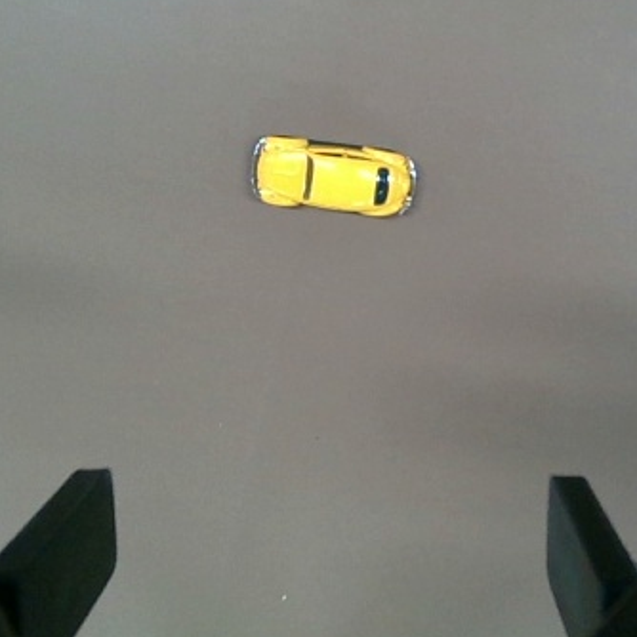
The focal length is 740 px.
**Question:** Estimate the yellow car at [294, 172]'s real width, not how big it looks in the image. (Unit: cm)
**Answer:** 4.5 cm.

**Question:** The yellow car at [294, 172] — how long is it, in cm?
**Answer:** 11.2 cm.

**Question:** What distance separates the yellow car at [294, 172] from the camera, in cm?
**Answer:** 49.6 cm.

